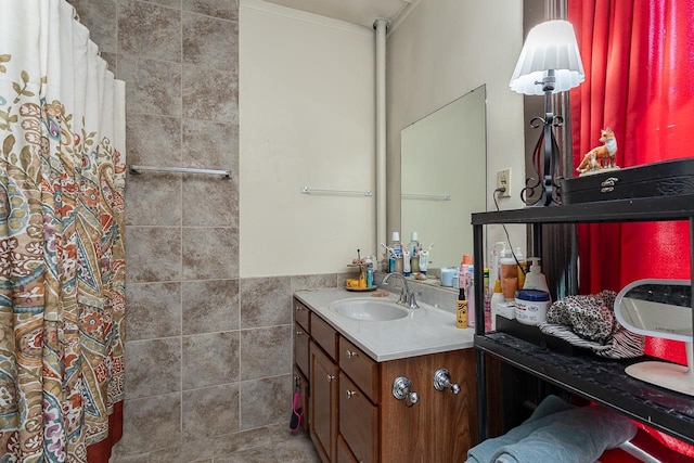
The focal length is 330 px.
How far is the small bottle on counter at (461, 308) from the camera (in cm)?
123.8
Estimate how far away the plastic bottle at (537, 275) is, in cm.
97.8
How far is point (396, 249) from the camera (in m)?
1.958
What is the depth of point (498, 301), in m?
1.117
